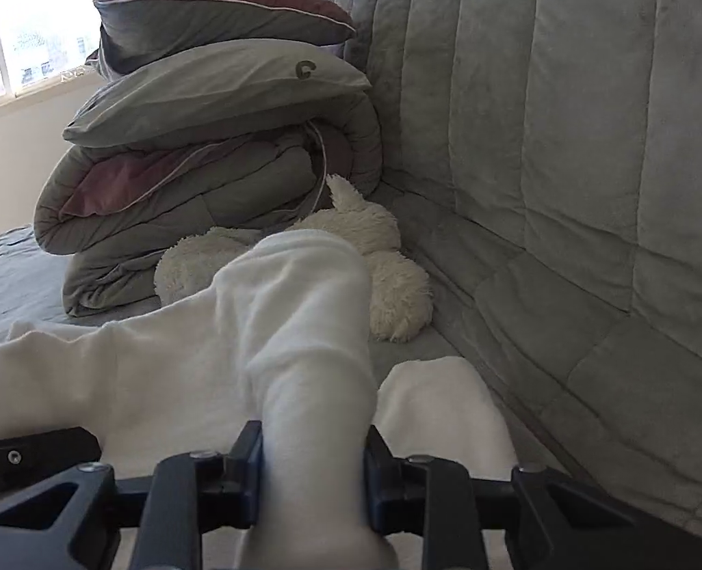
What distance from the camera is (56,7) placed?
204.0 cm

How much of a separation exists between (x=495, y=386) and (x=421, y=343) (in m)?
0.093

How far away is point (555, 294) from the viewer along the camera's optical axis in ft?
1.271

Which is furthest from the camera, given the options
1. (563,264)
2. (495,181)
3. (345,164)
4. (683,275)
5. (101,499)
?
(345,164)

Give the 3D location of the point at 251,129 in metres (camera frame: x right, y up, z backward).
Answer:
(-0.141, 0.226, -0.702)

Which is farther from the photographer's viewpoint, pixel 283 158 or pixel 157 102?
pixel 283 158

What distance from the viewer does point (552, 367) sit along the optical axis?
352 millimetres

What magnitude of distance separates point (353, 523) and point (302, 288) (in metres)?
0.082

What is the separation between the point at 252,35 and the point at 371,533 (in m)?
0.736

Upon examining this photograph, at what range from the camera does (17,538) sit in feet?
0.176

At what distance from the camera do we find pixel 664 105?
26.6cm

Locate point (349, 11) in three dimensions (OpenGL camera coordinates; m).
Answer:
(0.005, 0.513, -0.856)

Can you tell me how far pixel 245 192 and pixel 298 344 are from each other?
1.958 feet

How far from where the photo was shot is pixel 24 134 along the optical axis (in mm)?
2112

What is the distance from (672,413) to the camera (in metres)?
0.255

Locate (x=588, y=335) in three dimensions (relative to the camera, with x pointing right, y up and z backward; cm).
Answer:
(17.5, -3.5, -34.3)

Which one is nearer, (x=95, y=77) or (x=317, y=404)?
(x=317, y=404)

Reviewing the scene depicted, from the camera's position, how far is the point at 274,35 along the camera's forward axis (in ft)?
2.272

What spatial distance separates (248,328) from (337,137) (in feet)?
2.046

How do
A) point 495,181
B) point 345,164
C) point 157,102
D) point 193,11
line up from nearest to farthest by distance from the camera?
point 495,181
point 157,102
point 193,11
point 345,164

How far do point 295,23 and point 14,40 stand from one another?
7.504 ft

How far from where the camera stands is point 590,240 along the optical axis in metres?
0.357

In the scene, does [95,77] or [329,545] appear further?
[95,77]
